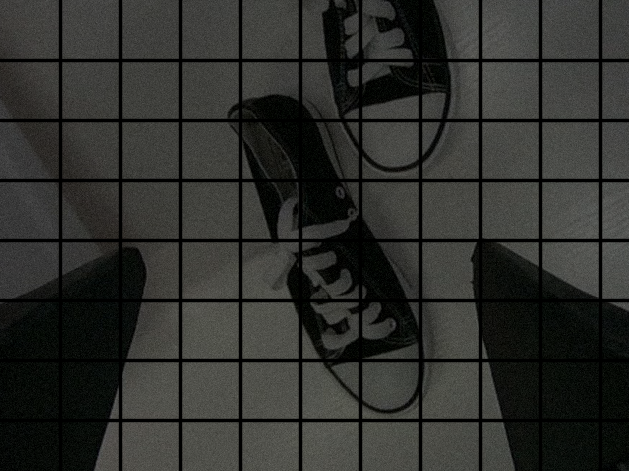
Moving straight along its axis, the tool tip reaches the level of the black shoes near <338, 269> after 0.126 meters.
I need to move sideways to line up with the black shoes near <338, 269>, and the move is 0.014 meters to the right.
